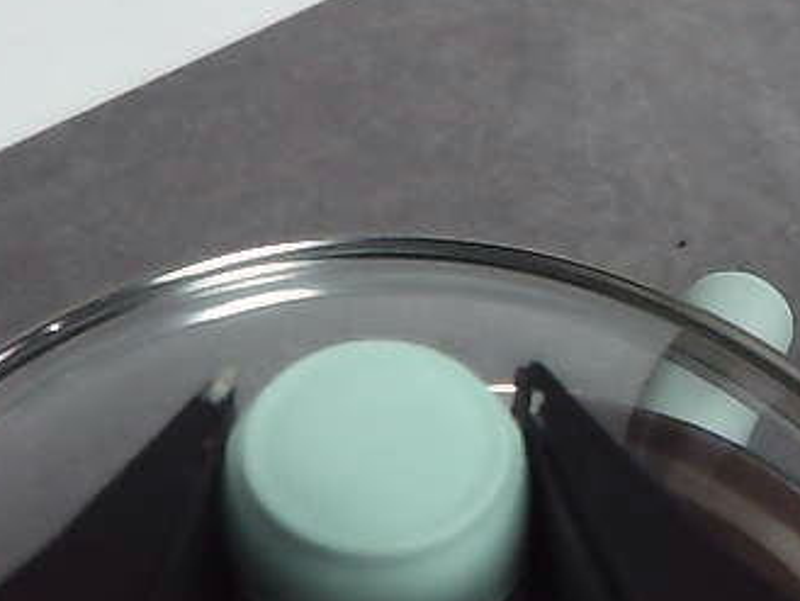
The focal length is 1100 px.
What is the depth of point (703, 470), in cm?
15.1
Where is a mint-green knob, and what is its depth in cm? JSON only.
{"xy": [375, 495], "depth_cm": 9.9}
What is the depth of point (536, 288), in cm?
17.0
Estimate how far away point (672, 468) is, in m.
0.150
